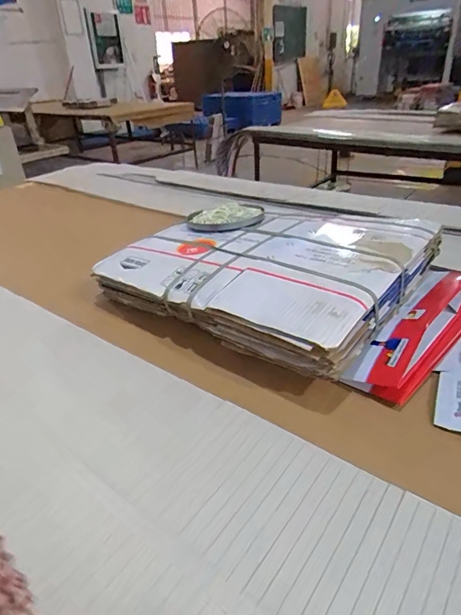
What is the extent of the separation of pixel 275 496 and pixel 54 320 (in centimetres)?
54.2

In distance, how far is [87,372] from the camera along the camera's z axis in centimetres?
63.4

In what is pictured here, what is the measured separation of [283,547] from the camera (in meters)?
0.377

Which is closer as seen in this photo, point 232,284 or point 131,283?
point 232,284

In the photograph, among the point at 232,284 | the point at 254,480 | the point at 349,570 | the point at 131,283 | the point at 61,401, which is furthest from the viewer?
the point at 131,283

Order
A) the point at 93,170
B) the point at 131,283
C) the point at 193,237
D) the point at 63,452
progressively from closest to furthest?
the point at 63,452, the point at 131,283, the point at 193,237, the point at 93,170

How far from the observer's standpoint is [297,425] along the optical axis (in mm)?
562

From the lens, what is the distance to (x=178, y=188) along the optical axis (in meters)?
1.531

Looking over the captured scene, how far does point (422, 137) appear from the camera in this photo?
6.727ft

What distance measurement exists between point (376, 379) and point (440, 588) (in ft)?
0.787

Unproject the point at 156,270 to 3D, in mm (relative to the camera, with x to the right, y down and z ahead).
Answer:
(-132, -67, 742)

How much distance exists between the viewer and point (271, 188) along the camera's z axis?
155.9 centimetres

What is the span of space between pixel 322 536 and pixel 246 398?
0.795 ft

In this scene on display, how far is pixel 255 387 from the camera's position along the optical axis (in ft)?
1.956

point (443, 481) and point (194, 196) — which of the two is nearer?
point (443, 481)

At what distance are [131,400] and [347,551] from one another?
0.323 m

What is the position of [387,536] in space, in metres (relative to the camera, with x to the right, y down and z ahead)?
(0.148, 0.216, 0.390)

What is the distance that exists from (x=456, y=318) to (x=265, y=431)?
373 mm

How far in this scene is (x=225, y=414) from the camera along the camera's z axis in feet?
1.770

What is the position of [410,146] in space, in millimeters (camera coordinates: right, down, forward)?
(896, -800, 2054)

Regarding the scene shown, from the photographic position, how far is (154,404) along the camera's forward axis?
56.1 centimetres

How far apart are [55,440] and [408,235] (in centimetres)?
63.4

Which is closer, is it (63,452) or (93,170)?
(63,452)
